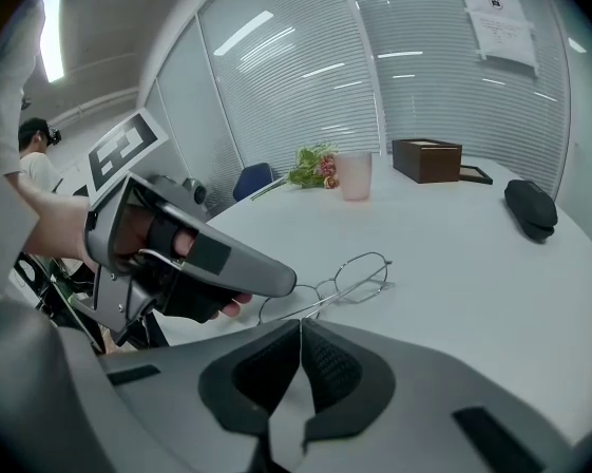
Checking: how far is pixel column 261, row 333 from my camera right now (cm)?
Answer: 8.2
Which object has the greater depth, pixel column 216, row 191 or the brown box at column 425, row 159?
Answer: pixel column 216, row 191
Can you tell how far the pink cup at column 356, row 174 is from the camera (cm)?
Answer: 28.7
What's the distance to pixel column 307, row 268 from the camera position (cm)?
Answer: 20.1
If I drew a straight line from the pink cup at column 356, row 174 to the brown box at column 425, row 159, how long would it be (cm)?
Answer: 20.4
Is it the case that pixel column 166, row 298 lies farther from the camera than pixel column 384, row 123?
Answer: No.
